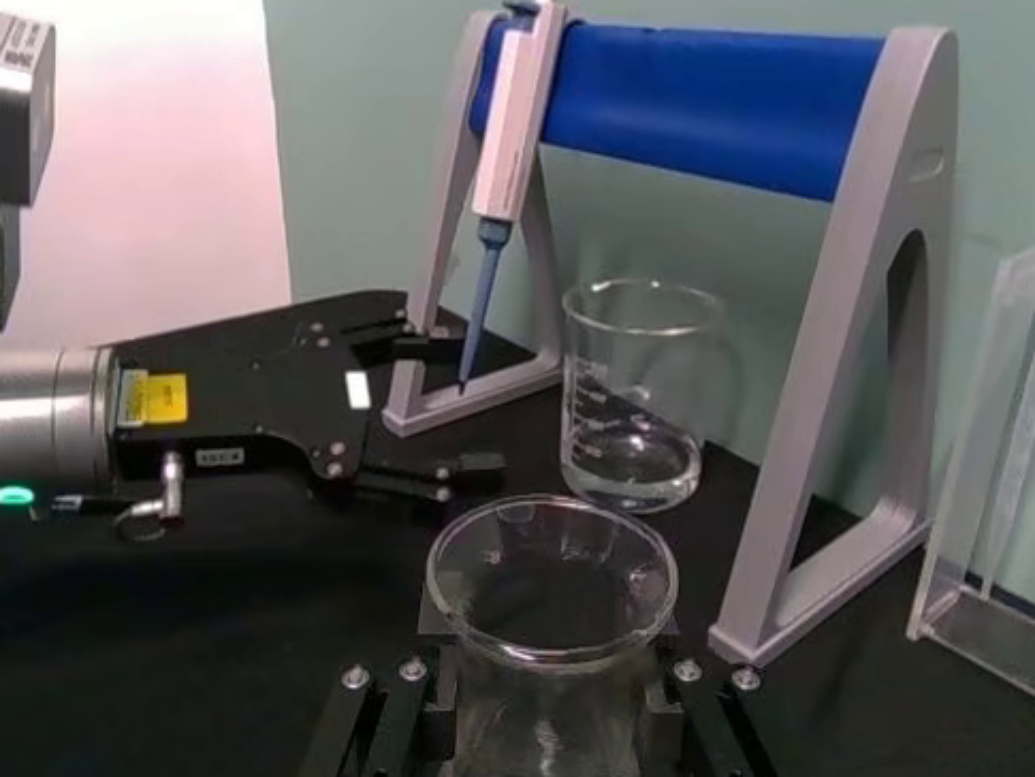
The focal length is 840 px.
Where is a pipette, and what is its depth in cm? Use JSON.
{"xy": [536, 28], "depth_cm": 45.6}
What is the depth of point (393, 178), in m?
0.842
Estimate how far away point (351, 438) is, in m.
0.331
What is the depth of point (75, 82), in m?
0.902
